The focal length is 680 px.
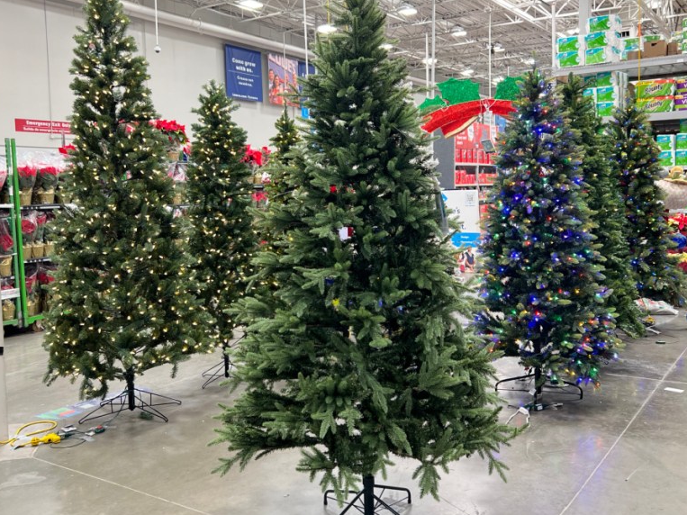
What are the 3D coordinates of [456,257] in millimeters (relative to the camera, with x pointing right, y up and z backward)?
(502, -3, -3026)

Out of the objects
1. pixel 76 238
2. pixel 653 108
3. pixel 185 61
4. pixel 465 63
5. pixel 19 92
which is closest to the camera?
pixel 76 238

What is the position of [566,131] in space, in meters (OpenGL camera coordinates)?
(1.57, 0.88, -4.80)

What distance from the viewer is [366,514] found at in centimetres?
313

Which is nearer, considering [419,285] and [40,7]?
[419,285]

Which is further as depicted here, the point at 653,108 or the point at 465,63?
the point at 465,63

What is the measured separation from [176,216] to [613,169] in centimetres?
459

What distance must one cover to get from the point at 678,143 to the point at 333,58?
918cm

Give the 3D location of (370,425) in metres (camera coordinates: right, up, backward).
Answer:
(0.11, -0.68, -2.73)

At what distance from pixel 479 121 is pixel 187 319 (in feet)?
40.6

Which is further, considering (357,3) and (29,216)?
(29,216)

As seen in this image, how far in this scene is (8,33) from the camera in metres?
12.9

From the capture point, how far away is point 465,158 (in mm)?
13847

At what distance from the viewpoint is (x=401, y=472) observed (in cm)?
372

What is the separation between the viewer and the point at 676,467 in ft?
12.1

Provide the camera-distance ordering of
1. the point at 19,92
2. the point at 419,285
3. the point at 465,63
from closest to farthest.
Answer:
the point at 419,285 → the point at 19,92 → the point at 465,63

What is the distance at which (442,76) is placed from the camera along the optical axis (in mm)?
29231

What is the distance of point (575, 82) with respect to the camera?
601cm

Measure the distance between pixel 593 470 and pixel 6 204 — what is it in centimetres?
685

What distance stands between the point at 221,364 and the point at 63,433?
1.93m

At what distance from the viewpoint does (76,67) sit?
4624 millimetres

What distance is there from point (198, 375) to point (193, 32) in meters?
13.0

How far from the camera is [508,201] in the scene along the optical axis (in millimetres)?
4819
